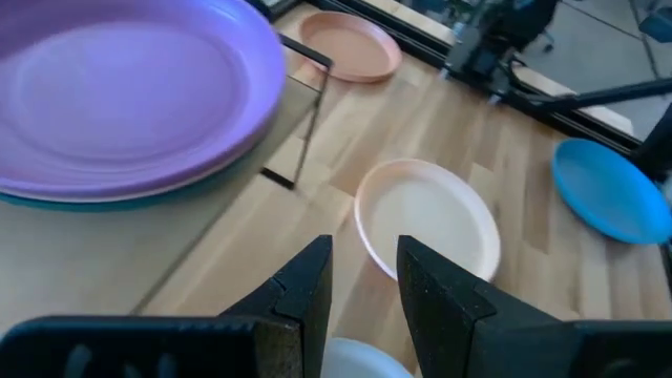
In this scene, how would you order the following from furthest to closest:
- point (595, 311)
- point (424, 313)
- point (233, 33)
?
1. point (595, 311)
2. point (233, 33)
3. point (424, 313)

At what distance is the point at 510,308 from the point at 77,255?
20.1 centimetres

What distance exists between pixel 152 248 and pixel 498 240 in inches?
15.11

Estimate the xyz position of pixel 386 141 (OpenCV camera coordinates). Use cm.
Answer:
(7.2, -7.5, 50.2)

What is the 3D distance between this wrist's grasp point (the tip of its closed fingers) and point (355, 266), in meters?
0.27

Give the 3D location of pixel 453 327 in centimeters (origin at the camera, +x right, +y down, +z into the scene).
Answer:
(2.3, 2.7, 6.8)

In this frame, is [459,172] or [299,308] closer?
[299,308]

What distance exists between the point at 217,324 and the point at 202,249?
13.11 inches

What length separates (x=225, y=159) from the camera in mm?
181

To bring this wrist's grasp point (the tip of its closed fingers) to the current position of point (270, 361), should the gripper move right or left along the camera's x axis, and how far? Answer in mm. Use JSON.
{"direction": "left", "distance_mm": 17}

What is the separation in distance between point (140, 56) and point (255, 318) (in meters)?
0.26

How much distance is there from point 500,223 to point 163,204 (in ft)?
1.39

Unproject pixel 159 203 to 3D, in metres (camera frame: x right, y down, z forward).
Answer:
(-0.106, 0.007, 0.200)

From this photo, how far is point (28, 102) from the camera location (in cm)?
20.1

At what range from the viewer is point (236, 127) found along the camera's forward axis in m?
0.21

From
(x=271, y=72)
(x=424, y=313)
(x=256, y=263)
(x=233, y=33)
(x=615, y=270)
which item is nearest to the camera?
(x=424, y=313)

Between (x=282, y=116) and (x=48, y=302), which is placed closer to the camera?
(x=48, y=302)

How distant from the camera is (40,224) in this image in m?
0.18

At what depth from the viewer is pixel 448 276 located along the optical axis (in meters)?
0.08

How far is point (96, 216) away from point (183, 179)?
6.3 cm

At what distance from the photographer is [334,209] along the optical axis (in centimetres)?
40.9

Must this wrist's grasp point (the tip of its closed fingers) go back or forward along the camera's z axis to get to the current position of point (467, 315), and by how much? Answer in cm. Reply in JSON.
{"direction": "back", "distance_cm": 4.7}

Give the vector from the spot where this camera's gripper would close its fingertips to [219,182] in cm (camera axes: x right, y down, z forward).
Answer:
(-8.7, -2.6, 11.3)

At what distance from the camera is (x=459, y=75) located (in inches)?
25.19

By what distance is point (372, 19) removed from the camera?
2.256ft

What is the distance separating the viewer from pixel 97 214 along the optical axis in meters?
0.19
